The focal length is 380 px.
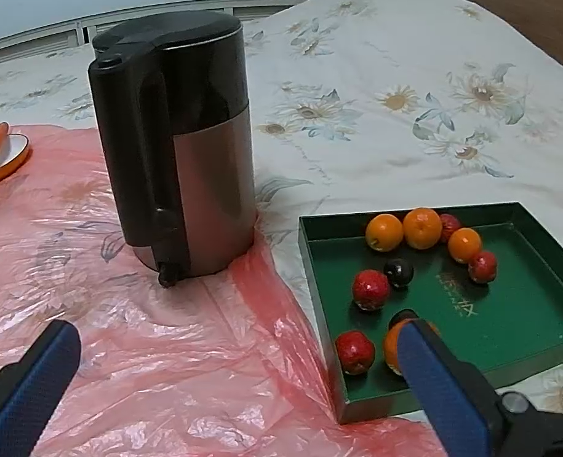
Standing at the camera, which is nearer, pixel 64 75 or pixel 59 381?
pixel 59 381

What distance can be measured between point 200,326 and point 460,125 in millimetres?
586

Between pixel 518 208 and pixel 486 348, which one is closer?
pixel 486 348

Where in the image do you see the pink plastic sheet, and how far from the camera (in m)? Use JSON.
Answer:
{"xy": [127, 353], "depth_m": 0.273}

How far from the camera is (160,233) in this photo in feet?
0.93

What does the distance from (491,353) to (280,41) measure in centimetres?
102.8

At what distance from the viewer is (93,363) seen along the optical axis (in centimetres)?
26.1

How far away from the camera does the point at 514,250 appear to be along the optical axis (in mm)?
398

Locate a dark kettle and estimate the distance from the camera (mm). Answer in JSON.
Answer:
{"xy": [182, 150], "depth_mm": 291}

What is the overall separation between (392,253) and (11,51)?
2173 millimetres

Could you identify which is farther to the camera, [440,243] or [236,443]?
[440,243]

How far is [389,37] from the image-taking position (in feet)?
2.69

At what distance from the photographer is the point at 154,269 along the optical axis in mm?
370

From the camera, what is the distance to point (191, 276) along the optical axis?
36.8 centimetres

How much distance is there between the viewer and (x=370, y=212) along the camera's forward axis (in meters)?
0.41

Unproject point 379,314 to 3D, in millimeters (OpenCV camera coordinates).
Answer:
(89, 77, 326)

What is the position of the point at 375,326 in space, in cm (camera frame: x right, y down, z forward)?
(8.2, 8.5, 31.5)

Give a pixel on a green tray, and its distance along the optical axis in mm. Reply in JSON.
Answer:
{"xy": [551, 322], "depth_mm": 304}

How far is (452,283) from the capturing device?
1.167 ft

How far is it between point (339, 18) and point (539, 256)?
2.858ft
